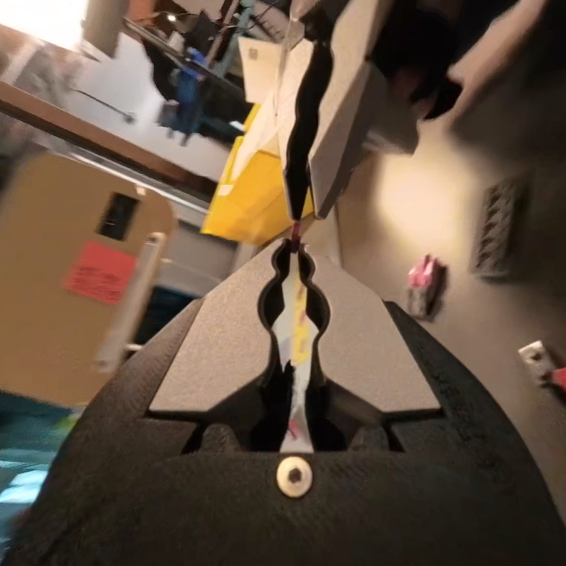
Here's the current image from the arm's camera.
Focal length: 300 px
Which is closer to the camera if you compare the point at (460, 102) and the point at (340, 359)? -> point at (340, 359)
What's the distance from my viewpoint to the point at (66, 31)? (Unit: m) -> 0.679
Given 0.04 m, is the point at (385, 378) nearer the camera than that? Write 1 for yes and 0 for no. -> 0
Work out how far the point at (189, 47) is from the camera's viewpoint. (Unit: m) -> 2.069
